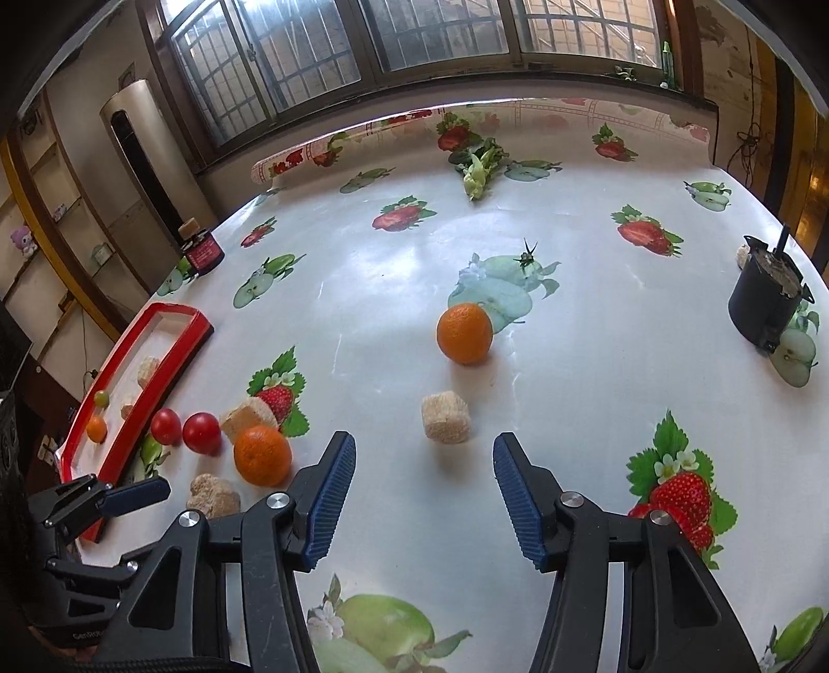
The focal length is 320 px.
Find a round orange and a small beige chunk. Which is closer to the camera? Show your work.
Round orange: pixel (465, 328), depth ~ 17.9 cm
Small beige chunk: pixel (447, 424), depth ~ 15.3 cm
Depths: 15.3 < 17.9
Closer: small beige chunk
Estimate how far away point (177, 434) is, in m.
0.209
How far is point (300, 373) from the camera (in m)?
0.225
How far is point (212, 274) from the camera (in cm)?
41.0
